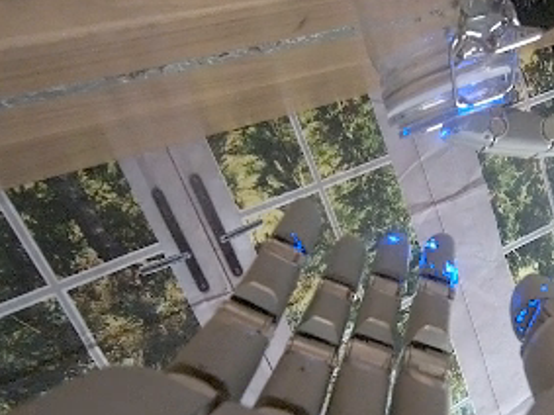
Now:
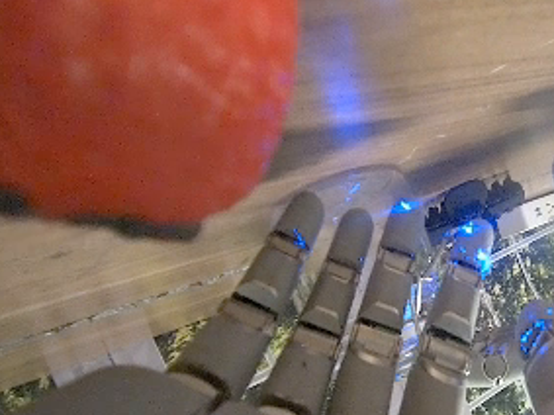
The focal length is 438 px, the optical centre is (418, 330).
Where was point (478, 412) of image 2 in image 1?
[512, 256]
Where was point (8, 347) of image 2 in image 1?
[81, 92]
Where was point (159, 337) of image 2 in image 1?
[211, 139]
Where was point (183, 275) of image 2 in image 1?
[238, 26]
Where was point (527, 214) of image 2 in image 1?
out of view
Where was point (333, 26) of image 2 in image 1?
out of view
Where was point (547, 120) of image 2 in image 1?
out of view
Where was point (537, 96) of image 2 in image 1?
out of view
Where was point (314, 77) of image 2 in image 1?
out of view
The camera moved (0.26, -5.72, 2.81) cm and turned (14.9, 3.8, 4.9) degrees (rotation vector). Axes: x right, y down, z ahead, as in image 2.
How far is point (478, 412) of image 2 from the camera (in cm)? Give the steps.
Same point in image 1: (512, 256)
Lens distortion: small, but non-square pixels can throw off triangulation
Depth by eye ~ 75.4 cm
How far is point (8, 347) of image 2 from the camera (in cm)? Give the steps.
Same point in image 1: (81, 92)
Lens distortion: small, but non-square pixels can throw off triangulation
Depth by eye ~ 26.9 cm
